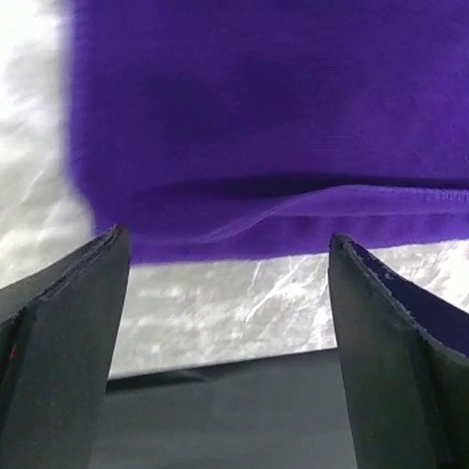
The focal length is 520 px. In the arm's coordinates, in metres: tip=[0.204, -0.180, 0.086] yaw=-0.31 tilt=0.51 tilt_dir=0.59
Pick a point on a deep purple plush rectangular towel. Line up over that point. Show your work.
Deep purple plush rectangular towel: at (385, 51)
Where the gripper would land: (176, 142)
Error right in the picture ≈ 0.088 m
Error up in the picture ≈ 0.032 m
Picture right, in the arm's axes = (cos(yaw), sin(yaw)) = (cos(-0.31), sin(-0.31)) = (0.952, -0.305)
Picture up, in the arm's axes = (-sin(yaw), cos(yaw)) = (0.305, 0.952)
Move = error right × picture right + error up × picture up = 0.088 × (0.952, -0.305) + 0.032 × (0.305, 0.952) = (0.094, 0.004) m
Goal = tip + move = (0.204, -0.180) + (0.094, 0.004) = (0.298, -0.176) m
Distance to move = √(0.094² + 0.004²) = 0.094 m
Lined up before the move (within 0.02 m)? 0.094 ≥ 0.02, so no
